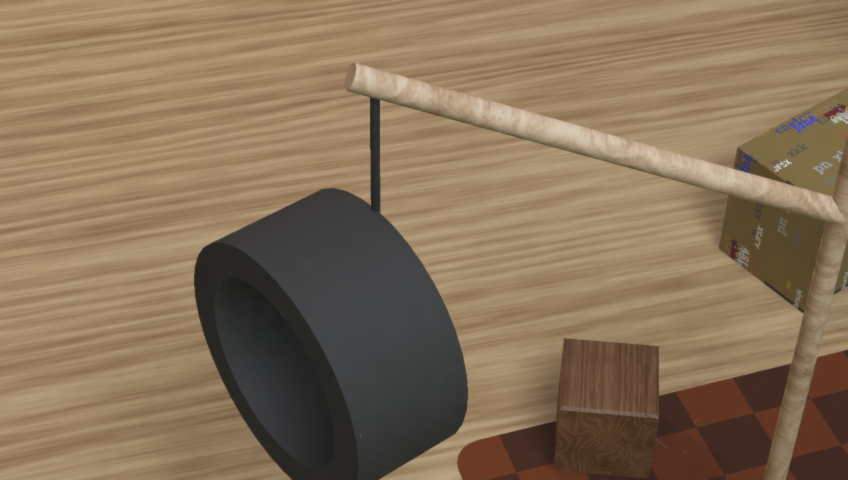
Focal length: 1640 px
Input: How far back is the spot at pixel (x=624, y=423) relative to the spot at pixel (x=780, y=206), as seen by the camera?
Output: 20.9 cm
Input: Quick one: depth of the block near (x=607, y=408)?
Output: 80.1 cm
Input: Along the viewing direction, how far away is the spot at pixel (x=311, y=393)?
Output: 62.9 cm
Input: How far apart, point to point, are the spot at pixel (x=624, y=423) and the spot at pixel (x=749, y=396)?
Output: 10.3 cm
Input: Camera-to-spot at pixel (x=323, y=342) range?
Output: 54.2 cm
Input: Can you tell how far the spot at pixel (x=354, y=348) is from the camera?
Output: 54.7 cm
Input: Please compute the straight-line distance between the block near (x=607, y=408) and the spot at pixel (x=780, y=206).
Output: 23.0 cm
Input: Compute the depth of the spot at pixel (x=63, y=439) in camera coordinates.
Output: 84.6 cm
